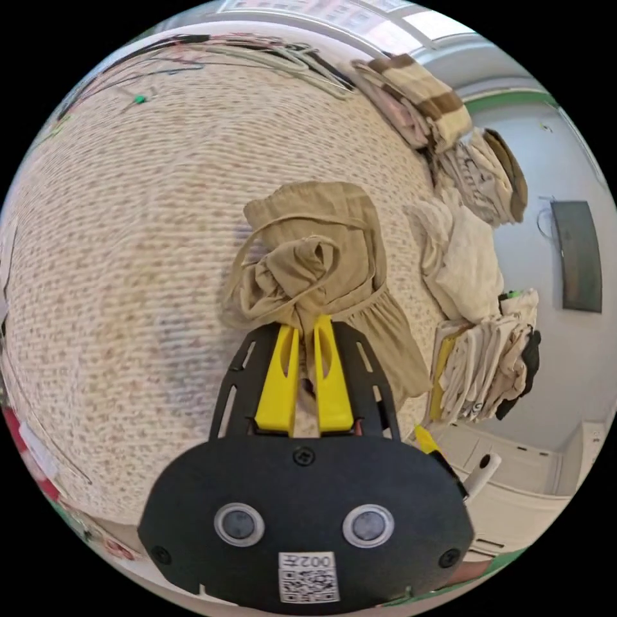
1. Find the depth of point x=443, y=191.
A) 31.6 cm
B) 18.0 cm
A
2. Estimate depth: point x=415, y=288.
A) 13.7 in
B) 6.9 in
A
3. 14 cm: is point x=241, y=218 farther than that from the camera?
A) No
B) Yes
B
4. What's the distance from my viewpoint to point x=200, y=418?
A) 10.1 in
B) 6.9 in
B
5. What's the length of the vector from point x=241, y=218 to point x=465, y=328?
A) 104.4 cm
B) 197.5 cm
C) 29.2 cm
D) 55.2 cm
D
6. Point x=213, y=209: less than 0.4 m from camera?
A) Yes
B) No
A
